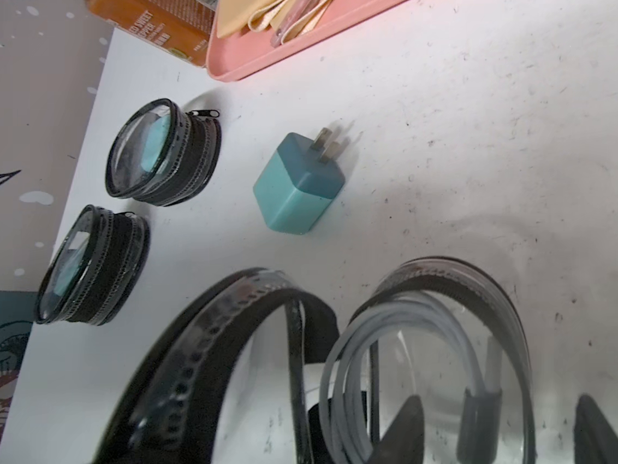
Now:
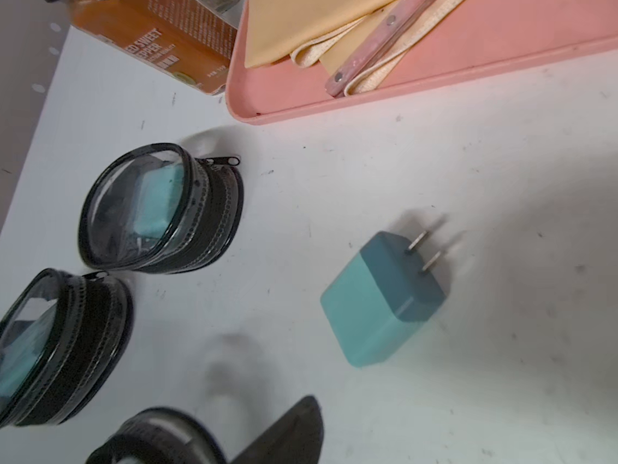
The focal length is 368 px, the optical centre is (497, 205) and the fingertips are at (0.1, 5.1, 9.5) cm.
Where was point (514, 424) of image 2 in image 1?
[383, 261]
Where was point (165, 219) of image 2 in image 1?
[157, 154]
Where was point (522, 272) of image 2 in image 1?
[395, 154]
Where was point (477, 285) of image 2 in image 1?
[367, 169]
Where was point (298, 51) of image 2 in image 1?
[253, 18]
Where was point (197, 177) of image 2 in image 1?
[181, 120]
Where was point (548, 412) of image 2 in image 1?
[404, 248]
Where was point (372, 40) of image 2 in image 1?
out of view
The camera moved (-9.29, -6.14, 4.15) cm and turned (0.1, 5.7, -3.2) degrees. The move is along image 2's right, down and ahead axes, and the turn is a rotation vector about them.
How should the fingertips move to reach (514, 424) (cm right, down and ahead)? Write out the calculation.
In image 1: (383, 261)
Lens distortion: small
Corrected for the turn = (383, 261) rotated by (-0.1, -5.7, 3.2) degrees = (338, 256)
Parallax in x = 338 - 514 = -176 px
Pixels from centre = 338 - 497 = -159 px
Depth = (focal length * move right - pixels from centre * move ahead) / parallax = (368 * (-9.29) - (-159) * 4.15) / (-176) = (-3418.72 - (-659.85)) / (-176) = -2758.87 / (-176) = 15.7 cm
Right of the camera: about 0.7 cm
Down from the camera: about 8.7 cm
From the fingertips = (right, down, depth) - fingertips = (0.7, 8.7, 15.7) - (0.1, 5.1, 9.5) = (0.6, 3.6, 6.2) cm
Between the fingers? no
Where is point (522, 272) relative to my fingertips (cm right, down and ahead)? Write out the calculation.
In image 1: (395, 154)
Lens distortion: small
Corrected for the turn = (395, 154) rotated by (-0.1, -5.7, 3.2) degrees = (358, 146)
Parallax in x = 358 - 522 = -164 px
Pixels from centre = 358 - 497 = -139 px
Depth = (focal length * move right - pixels from centre * move ahead) / parallax = (368 * (-9.29) - (-139) * 4.15) / (-164) = (-3418.72 - (-576.85)) / (-164) = -2841.87 / (-164) = 17.3 cm
Right of the camera: about 1.1 cm
Down from the camera: about 3.0 cm
From the fingertips = (right, down, depth) - fingertips = (1.1, 3.0, 17.3) - (0.1, 5.1, 9.5) = (1.0, -2.1, 7.8) cm
Between the fingers? no
